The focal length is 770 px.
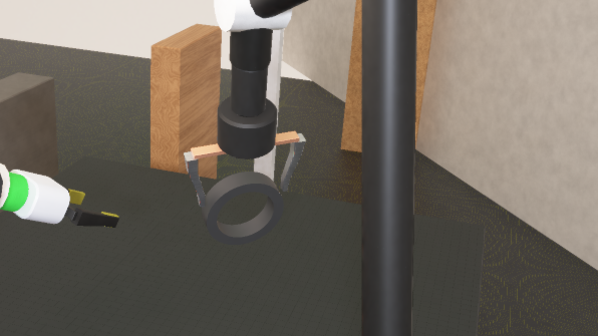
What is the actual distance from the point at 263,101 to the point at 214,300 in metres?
0.57

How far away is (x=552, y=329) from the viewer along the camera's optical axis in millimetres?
2741

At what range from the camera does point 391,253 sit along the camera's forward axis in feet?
2.16

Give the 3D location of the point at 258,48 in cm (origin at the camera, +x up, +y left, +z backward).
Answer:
(12.6, 4.3, -80.8)

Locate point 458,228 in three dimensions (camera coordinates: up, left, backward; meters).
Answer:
(-0.131, -0.344, -1.681)

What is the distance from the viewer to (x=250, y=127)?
2.810ft

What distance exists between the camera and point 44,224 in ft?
5.07

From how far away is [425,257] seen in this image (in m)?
1.54

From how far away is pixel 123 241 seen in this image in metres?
1.51

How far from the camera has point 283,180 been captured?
0.97 m

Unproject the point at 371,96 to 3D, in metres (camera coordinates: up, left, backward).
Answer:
(0.059, -0.060, -0.638)

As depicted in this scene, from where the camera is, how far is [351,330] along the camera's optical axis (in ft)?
4.21

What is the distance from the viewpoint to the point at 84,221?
3.751ft
